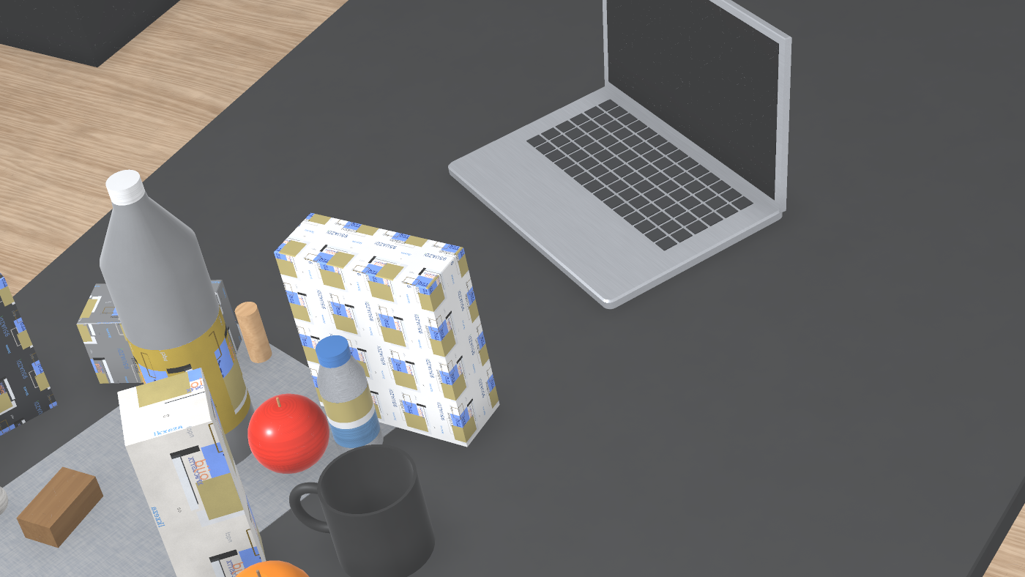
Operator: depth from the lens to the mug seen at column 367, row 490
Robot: About 5.9 ft.
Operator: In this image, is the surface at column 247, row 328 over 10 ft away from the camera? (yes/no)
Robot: No.
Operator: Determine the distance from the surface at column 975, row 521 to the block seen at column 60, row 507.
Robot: About 2.7 ft.
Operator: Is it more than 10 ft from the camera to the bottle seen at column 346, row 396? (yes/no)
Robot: No.
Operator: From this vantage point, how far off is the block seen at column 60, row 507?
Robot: About 6.1 ft.
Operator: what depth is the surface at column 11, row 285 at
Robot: About 10.8 ft.
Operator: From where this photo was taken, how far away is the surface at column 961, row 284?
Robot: About 6.3 ft.
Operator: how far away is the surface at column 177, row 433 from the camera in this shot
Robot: About 5.3 ft.
